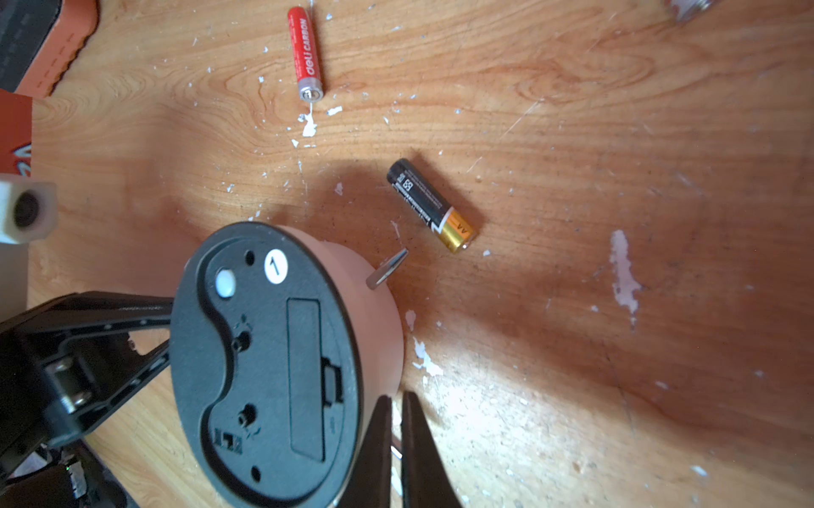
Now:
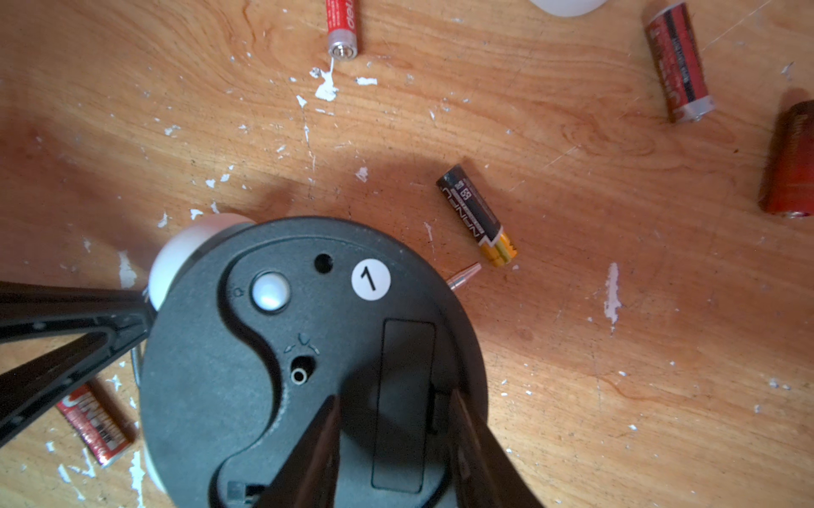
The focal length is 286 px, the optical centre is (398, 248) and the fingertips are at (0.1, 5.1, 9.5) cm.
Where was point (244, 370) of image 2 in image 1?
[212, 342]
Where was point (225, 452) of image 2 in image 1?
[207, 401]
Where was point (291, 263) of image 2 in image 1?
[234, 260]
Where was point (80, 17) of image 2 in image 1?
[189, 131]
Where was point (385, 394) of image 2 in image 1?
[292, 363]
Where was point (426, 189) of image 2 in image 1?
[388, 189]
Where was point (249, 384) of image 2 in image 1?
[215, 352]
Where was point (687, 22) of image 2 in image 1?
out of view
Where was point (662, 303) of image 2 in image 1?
[716, 279]
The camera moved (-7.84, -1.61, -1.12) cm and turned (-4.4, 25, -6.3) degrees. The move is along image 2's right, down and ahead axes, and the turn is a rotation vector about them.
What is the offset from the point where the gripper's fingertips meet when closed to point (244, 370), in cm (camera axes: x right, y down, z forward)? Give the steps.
Match in image 1: (212, 342)
Lens distortion: small
With the camera's turn undone = (212, 342) rotated by (4.4, -25, 6.3) degrees = (-66, 323)
Shift in x = -66 - 244 = -310 px
Pixels from centre = -66 - 398 = -464 px
Depth = (focal length * move right - pixels from centre * move ahead) / shift = (286 * (-7.84) - (-464) * (-1.12)) / (-310) = (-2242.24 - 519.68) / (-310) = -2761.92 / (-310) = 8.9 cm
Right of the camera ~ -4.8 cm
Down from the camera ~ 3.6 cm
Offset = (right, down, depth) - fingertips = (-4.8, 3.6, 8.9) - (0.1, 5.1, 9.5) = (-4.9, -1.5, -0.6) cm
Would the fingertips close on that exact spot? maybe
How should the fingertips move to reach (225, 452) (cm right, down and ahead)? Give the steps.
Match in image 1: (207, 401)
Lens distortion: small
With the camera's turn undone = (207, 401) rotated by (4.4, -25, 6.3) degrees = (-82, 413)
Shift in x = -82 - 225 = -307 px
Pixels from centre = -82 - 398 = -480 px
Depth = (focal length * move right - pixels from centre * move ahead) / shift = (286 * (-7.84) - (-480) * (-1.12)) / (-307) = (-2242.24 - 537.6) / (-307) = -2779.84 / (-307) = 9.1 cm
Right of the camera ~ -5.5 cm
Down from the camera ~ 6.1 cm
Offset = (right, down, depth) - fingertips = (-5.5, 6.1, 9.1) - (0.1, 5.1, 9.5) = (-5.6, 1.0, -0.4) cm
Would the fingertips close on that exact spot? no
